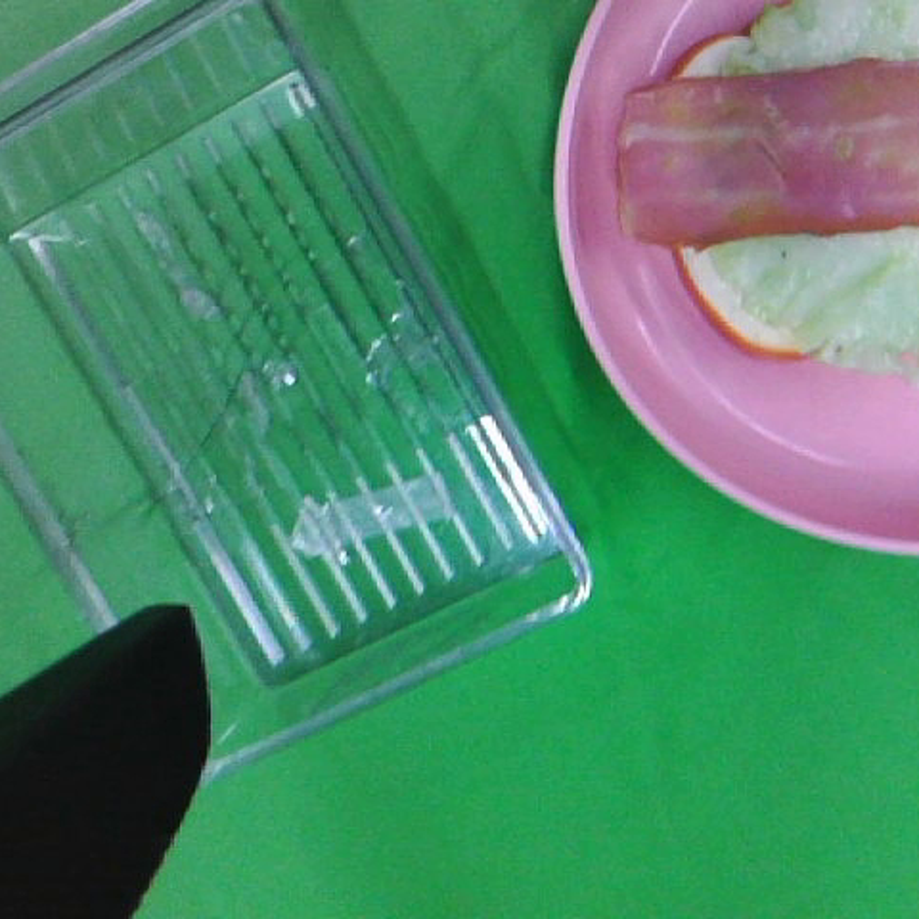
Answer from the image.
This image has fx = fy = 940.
How far is it, along the gripper's heading, from the fingertips to the sandwich (inches)?
6.0 inches

how far till the fingertips are even with the bacon strip
(in inches)
6.1 inches

need to line the fingers up with the sandwich, which way, left or right?
Right

The bacon strip - right of the hand or not? (yes/no)
Yes

Wrist camera view: which way, up or down, to aim the gripper at the bacon strip?
Up

